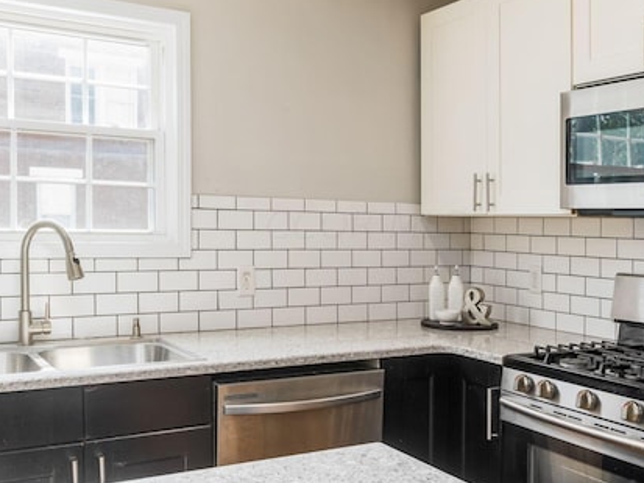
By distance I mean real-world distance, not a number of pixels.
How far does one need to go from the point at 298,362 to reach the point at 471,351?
63 centimetres

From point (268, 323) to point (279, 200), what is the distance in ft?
1.70

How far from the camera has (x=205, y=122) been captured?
10.2 feet

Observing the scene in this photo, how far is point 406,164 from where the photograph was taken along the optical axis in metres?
3.58

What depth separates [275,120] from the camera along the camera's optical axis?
128 inches

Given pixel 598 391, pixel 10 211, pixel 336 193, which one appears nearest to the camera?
pixel 598 391

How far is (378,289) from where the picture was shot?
11.6 feet

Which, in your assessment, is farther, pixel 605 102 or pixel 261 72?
pixel 261 72

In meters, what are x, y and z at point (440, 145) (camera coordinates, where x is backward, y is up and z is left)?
(-3.42, 0.43, -0.53)

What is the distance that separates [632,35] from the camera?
2.49m

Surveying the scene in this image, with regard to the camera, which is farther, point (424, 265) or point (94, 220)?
point (424, 265)

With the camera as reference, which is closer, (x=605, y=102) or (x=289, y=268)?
(x=605, y=102)

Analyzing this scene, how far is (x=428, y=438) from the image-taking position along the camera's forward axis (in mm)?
2848

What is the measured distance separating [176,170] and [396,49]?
1197mm

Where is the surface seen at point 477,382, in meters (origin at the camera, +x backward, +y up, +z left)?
(-2.75, -0.50, -0.56)

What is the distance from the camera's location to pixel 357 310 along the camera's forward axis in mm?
3469

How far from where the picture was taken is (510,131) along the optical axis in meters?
3.01

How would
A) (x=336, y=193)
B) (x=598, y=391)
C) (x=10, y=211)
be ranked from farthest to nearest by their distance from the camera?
(x=336, y=193)
(x=10, y=211)
(x=598, y=391)

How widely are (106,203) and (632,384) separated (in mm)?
1994

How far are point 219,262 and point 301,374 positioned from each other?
74cm

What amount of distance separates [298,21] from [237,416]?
1712mm

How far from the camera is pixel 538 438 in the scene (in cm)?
244

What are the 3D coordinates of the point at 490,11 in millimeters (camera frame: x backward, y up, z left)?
(-3087, 931, -681)
